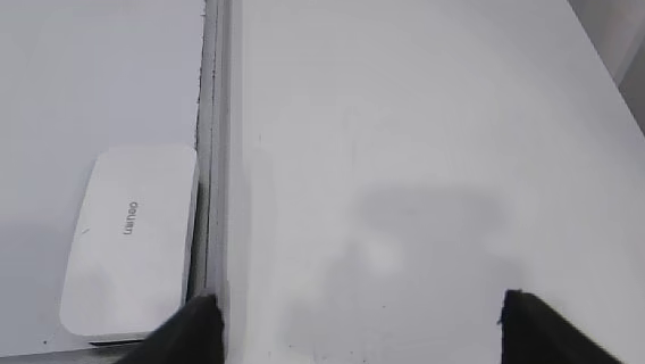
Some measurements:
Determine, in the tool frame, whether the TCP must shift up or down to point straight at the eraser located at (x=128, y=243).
down
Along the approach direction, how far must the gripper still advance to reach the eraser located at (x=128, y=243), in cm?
approximately 17.8cm
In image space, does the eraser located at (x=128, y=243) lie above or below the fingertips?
above
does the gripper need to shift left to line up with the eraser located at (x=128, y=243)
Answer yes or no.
yes
